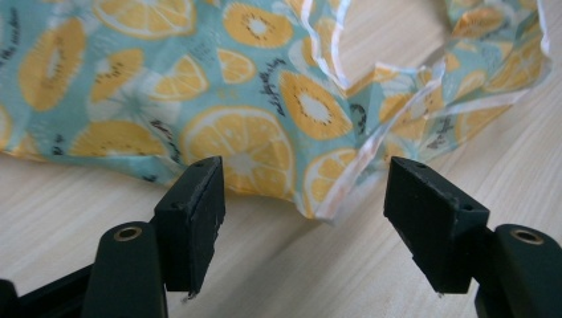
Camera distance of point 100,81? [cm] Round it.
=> 15 centimeters
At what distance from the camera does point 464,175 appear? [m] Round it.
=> 0.18 meters
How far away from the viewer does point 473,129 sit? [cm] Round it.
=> 18 centimeters
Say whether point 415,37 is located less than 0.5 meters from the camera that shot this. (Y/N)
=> Y
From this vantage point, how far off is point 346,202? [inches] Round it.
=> 6 inches
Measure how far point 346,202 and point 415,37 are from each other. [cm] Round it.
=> 16 centimeters
